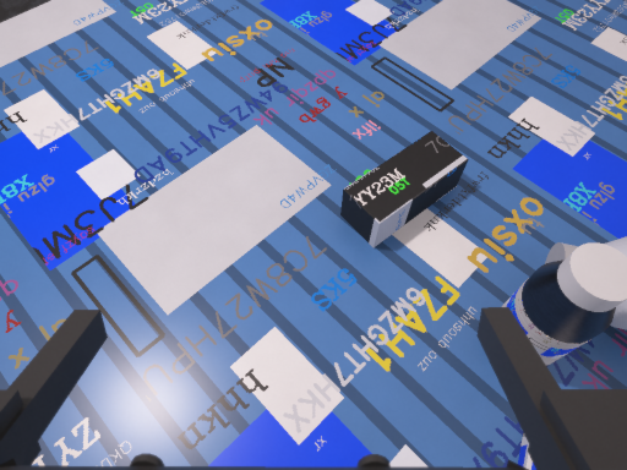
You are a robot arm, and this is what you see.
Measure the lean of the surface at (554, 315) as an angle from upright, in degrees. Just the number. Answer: 23
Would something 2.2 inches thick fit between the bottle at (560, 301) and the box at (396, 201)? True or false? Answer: true
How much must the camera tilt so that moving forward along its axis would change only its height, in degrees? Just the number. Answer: 31
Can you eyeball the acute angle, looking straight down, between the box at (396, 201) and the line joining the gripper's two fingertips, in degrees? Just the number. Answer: 39
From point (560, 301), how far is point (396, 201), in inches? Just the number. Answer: 4.8
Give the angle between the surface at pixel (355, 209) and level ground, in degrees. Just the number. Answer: 89
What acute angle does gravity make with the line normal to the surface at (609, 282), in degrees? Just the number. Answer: 0
